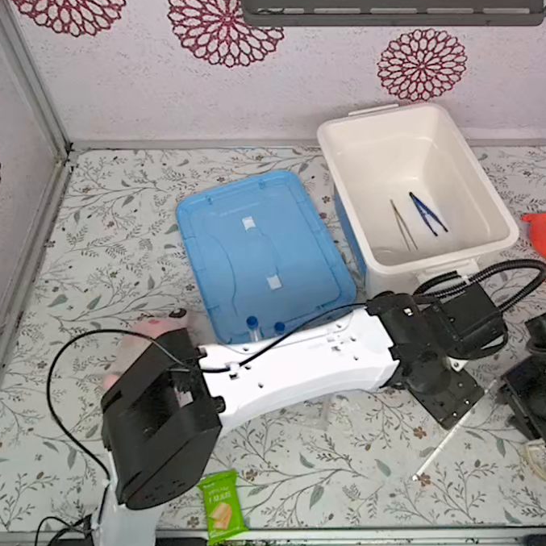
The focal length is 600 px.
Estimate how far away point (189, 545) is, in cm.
76.6
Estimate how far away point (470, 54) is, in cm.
113.1
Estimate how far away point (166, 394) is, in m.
0.513
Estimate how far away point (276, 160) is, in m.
1.217
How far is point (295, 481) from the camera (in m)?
0.829
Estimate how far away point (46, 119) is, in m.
1.197
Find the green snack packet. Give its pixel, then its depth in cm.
(225, 514), 79.1 cm
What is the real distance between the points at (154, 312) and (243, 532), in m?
0.369
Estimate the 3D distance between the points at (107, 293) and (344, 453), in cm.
47.5
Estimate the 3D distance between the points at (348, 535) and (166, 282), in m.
0.489
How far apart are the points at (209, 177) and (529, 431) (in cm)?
73.0
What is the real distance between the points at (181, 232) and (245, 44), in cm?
36.4
